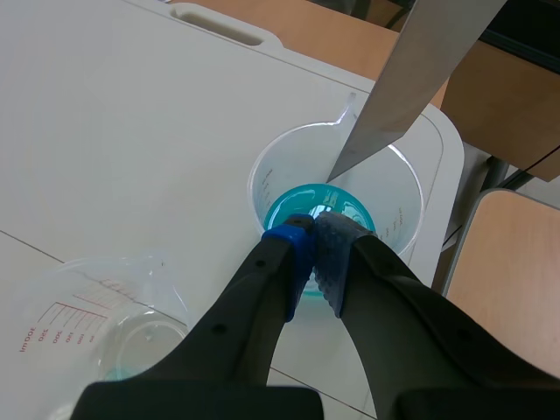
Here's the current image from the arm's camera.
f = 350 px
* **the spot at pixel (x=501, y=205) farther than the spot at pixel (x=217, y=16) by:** 6 inches.
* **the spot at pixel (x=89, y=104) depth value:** 12 inches.
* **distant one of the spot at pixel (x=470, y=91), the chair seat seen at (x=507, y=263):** The spot at pixel (x=470, y=91).
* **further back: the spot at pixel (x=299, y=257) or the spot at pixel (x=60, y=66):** The spot at pixel (x=60, y=66).
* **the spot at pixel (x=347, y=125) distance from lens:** 8 inches.
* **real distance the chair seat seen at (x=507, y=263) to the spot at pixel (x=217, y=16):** 20 inches.
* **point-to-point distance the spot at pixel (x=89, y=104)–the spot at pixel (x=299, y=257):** 11 inches.
